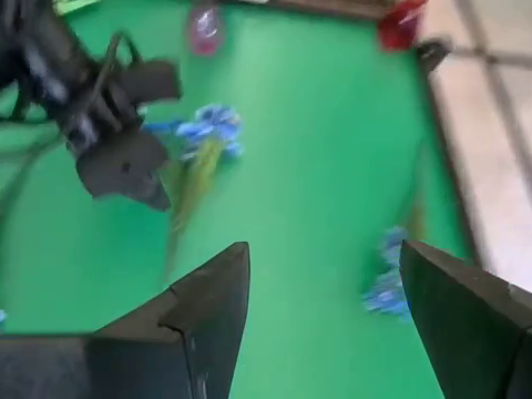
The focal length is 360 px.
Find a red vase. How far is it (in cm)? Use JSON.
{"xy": [399, 22], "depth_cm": 63.3}
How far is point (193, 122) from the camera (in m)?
0.509
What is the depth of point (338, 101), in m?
0.595
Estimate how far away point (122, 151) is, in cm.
26.2
